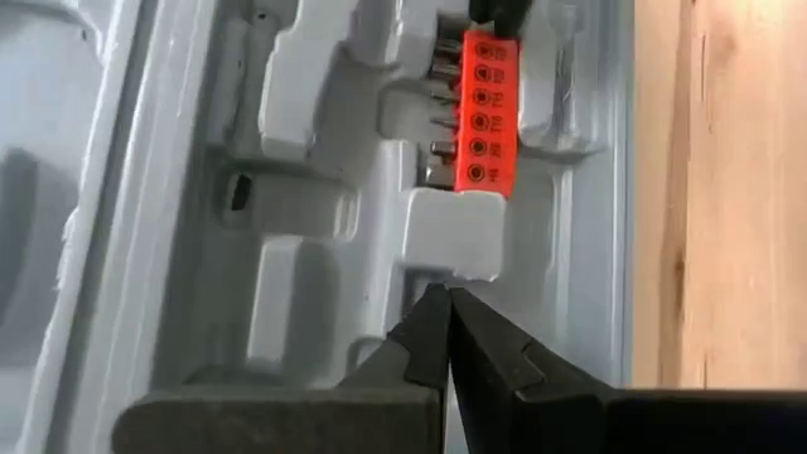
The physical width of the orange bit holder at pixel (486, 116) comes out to 1.7 cm.
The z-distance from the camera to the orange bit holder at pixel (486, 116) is 11.6 cm.
